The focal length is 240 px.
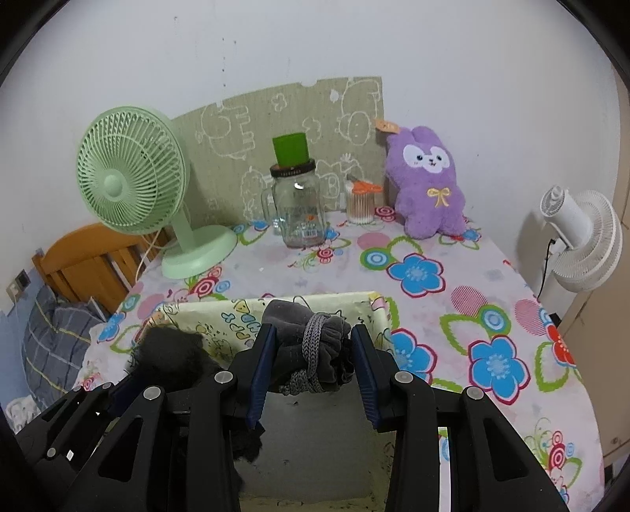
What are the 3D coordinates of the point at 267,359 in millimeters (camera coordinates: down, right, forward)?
(37, -19, 94)

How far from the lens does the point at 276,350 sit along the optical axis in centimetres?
11.3

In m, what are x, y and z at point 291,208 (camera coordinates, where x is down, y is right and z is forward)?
(-0.094, -0.034, 0.363)

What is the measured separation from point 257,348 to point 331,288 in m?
0.230

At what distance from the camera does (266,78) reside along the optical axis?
0.345 meters

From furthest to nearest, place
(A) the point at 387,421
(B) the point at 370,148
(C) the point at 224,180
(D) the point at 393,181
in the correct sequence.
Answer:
(C) the point at 224,180 > (B) the point at 370,148 > (D) the point at 393,181 > (A) the point at 387,421

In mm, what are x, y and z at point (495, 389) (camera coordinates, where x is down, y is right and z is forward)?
(116, 178, 164)

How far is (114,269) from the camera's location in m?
0.616

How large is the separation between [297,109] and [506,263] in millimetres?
457

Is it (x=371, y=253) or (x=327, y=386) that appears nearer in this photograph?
(x=327, y=386)

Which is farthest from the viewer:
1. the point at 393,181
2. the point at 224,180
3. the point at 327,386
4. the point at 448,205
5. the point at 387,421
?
the point at 224,180

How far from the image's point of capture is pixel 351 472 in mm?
137

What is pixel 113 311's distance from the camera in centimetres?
70.6

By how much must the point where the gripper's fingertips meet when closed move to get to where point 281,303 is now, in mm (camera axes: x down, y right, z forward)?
(-18, -18, 2)

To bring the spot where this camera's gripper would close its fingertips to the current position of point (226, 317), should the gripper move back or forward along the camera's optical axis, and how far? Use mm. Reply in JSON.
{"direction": "forward", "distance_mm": 53}

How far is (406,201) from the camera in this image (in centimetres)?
37.4

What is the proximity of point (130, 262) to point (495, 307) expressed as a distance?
83.4 cm

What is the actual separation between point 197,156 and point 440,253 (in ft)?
1.668

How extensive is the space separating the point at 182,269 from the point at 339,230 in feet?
0.977

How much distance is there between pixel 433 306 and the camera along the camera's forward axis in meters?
0.265

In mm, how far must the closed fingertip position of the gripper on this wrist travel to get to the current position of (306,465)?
120

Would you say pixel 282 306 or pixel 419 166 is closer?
pixel 282 306

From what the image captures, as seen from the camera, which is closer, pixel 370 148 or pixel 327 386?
pixel 327 386

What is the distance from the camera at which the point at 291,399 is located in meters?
0.200

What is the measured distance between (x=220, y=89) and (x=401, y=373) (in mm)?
522

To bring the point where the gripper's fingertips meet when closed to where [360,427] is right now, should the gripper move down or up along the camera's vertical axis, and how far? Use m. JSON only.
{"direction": "down", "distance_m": 0.094}

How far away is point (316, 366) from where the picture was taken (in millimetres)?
106
